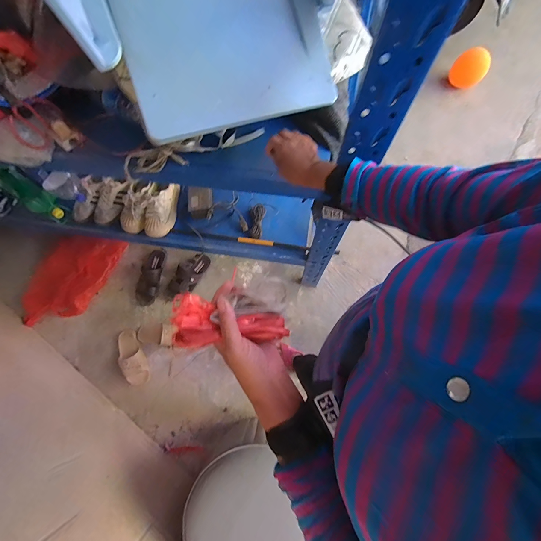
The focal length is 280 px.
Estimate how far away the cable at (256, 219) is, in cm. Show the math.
Edge pixels: (258, 203), (252, 238)
Physical span across the line of sight: about 13.2 cm
Span in pixels = sqrt((258 - 252)^2 + (238 - 203)^2) = 36 px
Distance = focal length * physical span / span in pixels = 280 * 13.2 / 36 = 102.7 cm
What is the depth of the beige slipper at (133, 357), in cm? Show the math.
Edge pixels: (120, 332), (142, 383)
Physical span across the line of sight: about 23.9 cm
Span in pixels = sqrt((142 - 120)^2 + (383 - 332)^2) = 56 px
Distance = focal length * physical span / span in pixels = 280 * 23.9 / 56 = 119.5 cm
